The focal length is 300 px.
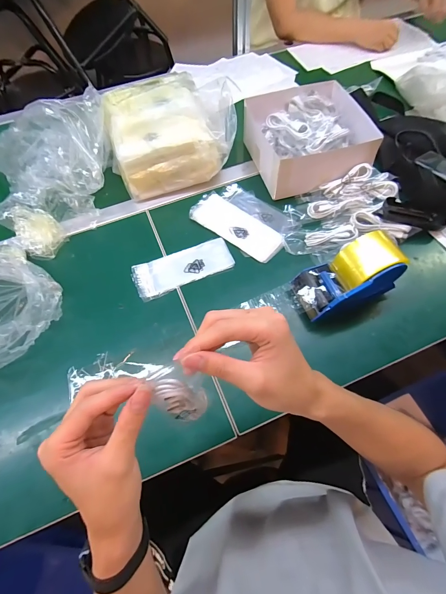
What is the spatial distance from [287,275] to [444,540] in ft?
1.197

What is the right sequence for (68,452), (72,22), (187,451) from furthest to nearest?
(72,22) > (187,451) > (68,452)

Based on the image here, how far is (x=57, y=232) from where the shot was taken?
0.554 meters

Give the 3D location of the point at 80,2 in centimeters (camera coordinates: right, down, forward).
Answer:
(-59.9, -123.9, 125.7)

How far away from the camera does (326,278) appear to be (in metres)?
0.440

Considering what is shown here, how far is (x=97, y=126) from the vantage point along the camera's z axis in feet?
1.796

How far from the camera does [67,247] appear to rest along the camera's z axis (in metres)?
0.565

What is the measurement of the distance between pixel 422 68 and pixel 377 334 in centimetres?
68.4

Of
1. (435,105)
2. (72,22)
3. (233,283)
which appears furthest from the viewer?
(72,22)

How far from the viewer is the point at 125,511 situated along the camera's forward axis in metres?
0.225

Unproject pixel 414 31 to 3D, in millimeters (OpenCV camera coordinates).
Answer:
(580, -807, 907)

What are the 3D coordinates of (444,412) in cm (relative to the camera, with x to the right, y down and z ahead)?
(81.4, 42.7, 110.1)

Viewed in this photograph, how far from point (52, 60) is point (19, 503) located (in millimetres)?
1546

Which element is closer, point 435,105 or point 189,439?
point 189,439

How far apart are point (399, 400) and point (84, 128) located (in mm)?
1411

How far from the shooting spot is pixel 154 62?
1.501m

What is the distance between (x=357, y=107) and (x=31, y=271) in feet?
2.196

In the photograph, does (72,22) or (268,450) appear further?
(72,22)

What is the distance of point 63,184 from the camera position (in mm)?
552

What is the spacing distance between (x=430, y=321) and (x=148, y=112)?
600mm

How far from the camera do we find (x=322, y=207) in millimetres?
559

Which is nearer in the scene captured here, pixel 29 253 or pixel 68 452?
pixel 68 452

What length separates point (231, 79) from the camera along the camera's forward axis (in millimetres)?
808
